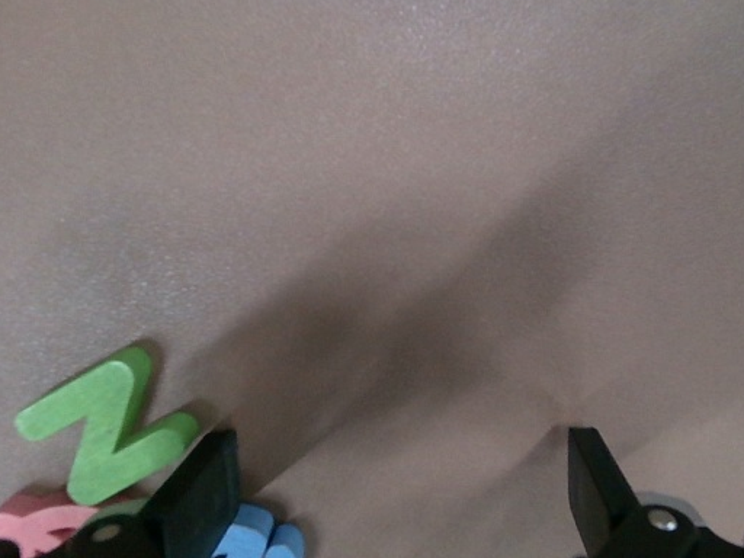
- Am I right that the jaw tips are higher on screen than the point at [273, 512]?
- Yes.
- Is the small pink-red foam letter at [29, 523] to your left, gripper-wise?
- Yes.
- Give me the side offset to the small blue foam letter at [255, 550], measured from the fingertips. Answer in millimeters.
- 36 millimeters left.
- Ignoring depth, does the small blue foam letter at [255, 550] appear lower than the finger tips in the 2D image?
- Yes.
